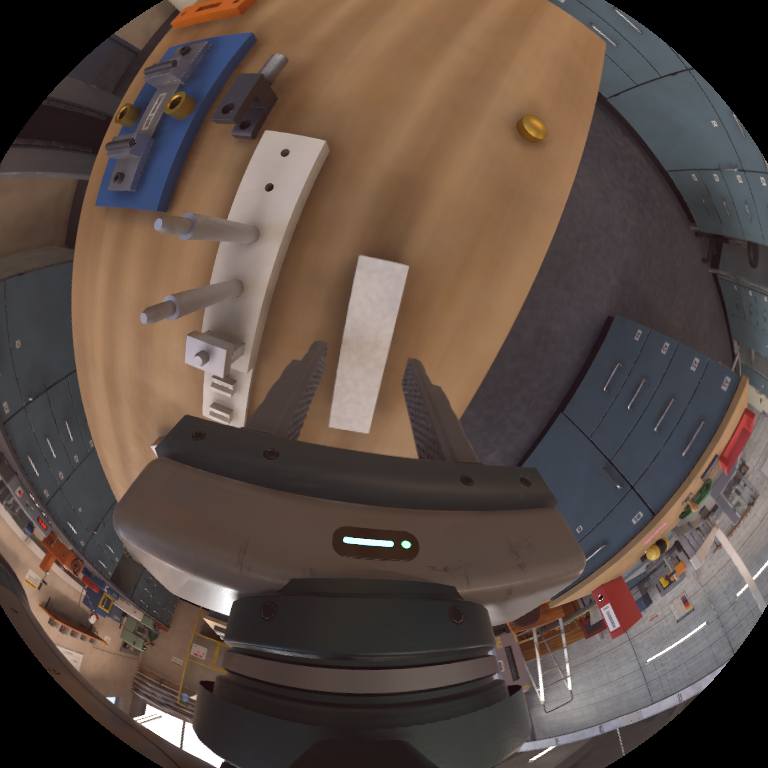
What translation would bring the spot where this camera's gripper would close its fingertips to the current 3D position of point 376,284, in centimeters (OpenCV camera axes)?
(0.8, -6.2, -0.9)

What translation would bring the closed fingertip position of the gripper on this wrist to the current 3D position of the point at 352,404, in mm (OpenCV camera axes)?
(-15, 35, 37)

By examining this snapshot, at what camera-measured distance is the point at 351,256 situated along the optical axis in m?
0.223

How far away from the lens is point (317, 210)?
0.661 feet

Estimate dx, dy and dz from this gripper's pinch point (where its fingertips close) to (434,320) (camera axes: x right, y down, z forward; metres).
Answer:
(0.064, -0.046, 0.046)

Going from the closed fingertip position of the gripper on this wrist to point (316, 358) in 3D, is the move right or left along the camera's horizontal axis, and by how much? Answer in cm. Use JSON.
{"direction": "left", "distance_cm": 2.8}

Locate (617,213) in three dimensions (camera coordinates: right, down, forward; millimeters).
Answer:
(1245, -909, 818)

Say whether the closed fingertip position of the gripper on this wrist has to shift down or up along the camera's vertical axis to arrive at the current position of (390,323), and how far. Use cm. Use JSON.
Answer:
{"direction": "up", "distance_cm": 3.3}

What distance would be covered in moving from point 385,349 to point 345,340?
0.112 feet

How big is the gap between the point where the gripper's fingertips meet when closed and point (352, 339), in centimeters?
2.6

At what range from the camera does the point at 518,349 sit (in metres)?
1.148

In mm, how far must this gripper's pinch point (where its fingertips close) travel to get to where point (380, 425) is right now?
116

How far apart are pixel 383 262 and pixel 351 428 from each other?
0.154 metres

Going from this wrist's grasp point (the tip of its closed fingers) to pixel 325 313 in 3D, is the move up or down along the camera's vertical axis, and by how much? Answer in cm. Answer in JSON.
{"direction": "up", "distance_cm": 5.2}

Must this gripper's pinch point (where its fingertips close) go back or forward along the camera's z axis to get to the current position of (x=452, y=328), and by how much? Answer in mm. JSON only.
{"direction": "forward", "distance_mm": 50}

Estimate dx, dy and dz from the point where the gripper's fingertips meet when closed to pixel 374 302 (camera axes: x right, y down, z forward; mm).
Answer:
(7, -49, -2)

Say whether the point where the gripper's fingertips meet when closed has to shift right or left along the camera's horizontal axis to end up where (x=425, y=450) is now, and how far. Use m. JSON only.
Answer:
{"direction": "right", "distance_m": 0.035}

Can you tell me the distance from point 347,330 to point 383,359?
39 mm

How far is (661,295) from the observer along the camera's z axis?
1.006 meters

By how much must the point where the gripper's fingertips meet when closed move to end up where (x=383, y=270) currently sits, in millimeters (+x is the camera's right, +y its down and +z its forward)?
(14, -72, -13)
